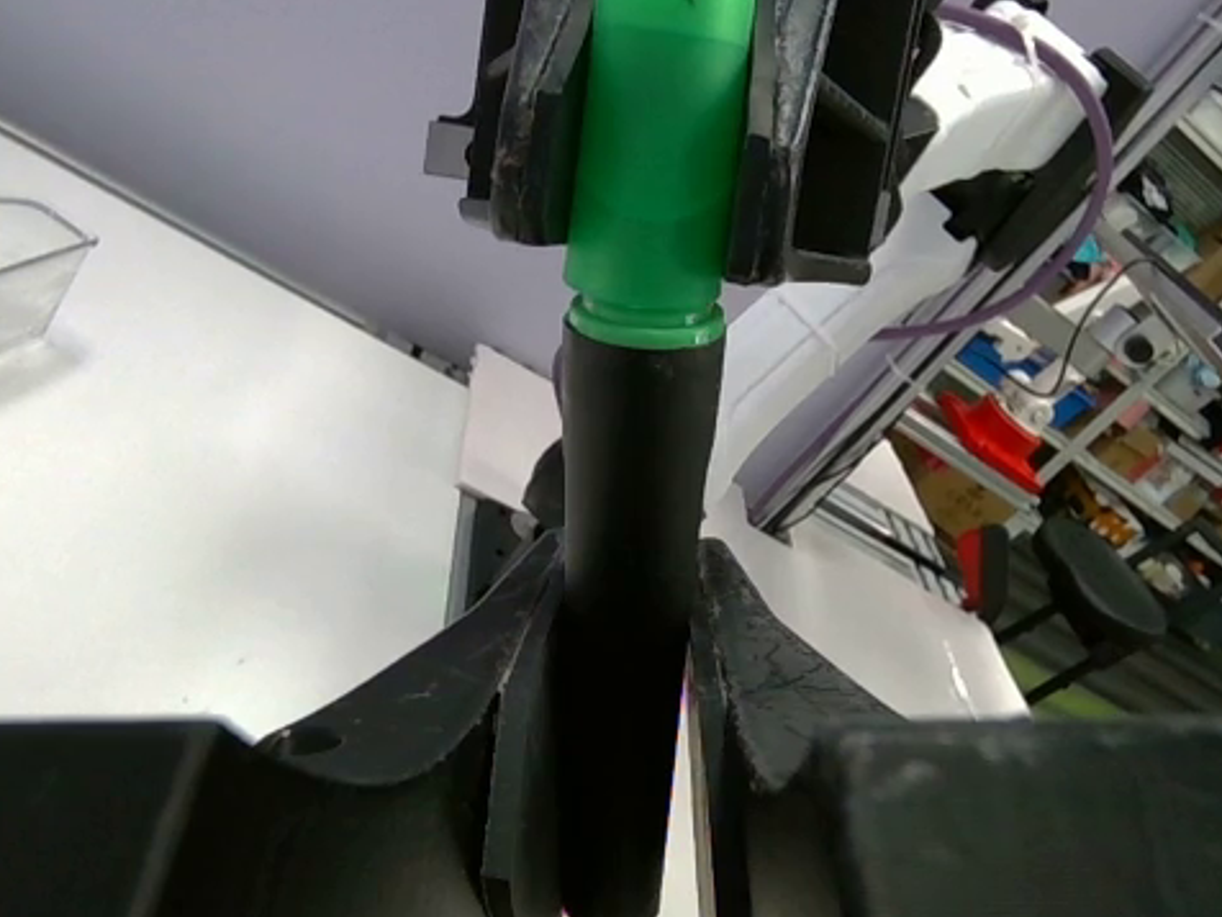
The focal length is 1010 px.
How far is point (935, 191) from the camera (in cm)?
49.9
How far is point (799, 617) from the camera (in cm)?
80.8
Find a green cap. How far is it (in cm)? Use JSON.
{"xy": [661, 137], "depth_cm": 8.9}
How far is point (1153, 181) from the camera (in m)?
3.840
